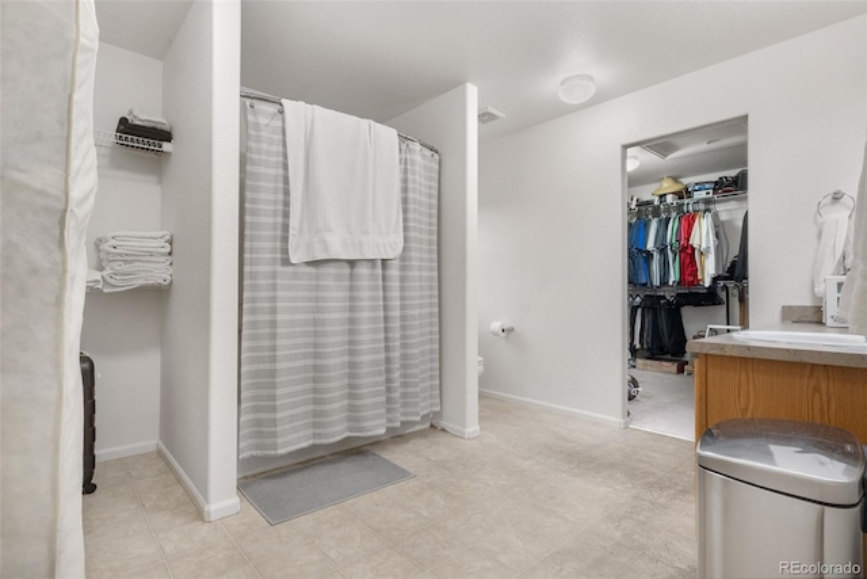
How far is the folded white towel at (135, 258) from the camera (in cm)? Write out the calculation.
Opposite edges: (98, 259), (171, 259)
Real size ~ 37.5 cm
Size in the image = 171 - 98 = 73 px
Focal length ~ 430 px
Distance = focal length * real size / size in the image = 430 * 37.5 / 73 = 220.9 cm
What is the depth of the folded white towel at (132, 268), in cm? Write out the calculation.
Opposite edges: (102, 267), (171, 267)
Real size ~ 35.6 cm
Size in the image = 171 - 102 = 69 px
Distance = focal length * real size / size in the image = 430 * 35.6 / 69 = 221.9 cm
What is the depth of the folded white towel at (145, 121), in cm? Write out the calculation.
Opposite edges: (124, 116), (171, 129)
Real size ~ 25.7 cm
Size in the image = sqrt((171 - 124)**2 + (129 - 116)**2) = 49 px
Distance = focal length * real size / size in the image = 430 * 25.7 / 49 = 225.5 cm
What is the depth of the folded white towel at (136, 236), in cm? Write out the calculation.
Opposite edges: (101, 236), (171, 238)
Real size ~ 36.5 cm
Size in the image = sqrt((171 - 101)**2 + (238 - 236)**2) = 70 px
Distance = focal length * real size / size in the image = 430 * 36.5 / 70 = 224.2 cm
